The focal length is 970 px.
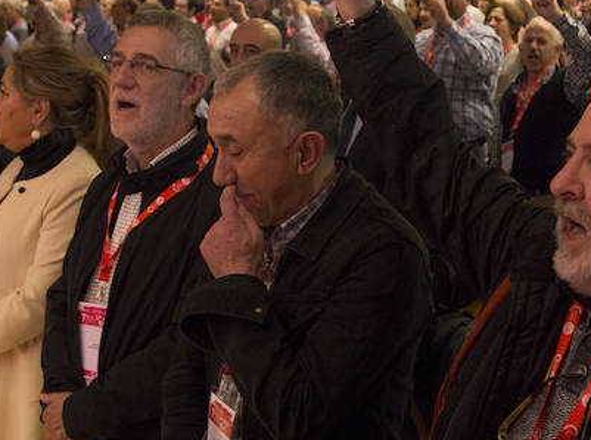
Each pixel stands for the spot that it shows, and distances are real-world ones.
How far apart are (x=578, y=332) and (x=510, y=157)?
3833 mm

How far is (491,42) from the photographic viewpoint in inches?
186

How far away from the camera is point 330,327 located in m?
1.47

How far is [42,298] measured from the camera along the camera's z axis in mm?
2280

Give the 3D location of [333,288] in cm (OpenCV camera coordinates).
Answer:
(6, 11, 151)

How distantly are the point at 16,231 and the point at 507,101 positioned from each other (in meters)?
3.62

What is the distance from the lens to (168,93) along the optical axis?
82.4 inches

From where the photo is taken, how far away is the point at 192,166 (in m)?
2.07

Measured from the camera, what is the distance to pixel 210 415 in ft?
5.42

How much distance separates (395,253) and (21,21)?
6761 mm

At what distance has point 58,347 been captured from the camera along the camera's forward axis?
214 cm

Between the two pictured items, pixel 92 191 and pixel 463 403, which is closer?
pixel 463 403

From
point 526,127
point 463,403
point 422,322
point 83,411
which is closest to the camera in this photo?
point 463,403

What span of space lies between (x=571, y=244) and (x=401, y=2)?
7.75m

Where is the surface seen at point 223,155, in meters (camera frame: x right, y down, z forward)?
(-0.12, -0.11, 1.59)

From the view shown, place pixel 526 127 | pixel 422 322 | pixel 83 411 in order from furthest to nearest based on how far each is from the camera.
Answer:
pixel 526 127, pixel 83 411, pixel 422 322

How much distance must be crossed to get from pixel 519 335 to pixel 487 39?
3.61 m

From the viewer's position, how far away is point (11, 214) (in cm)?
239

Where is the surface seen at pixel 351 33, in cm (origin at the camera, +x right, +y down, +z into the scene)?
(10, -32, 168)

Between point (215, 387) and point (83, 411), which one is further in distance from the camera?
point (83, 411)

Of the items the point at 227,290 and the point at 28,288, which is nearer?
the point at 227,290

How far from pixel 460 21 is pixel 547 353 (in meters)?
3.97

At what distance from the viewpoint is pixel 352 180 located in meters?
1.64
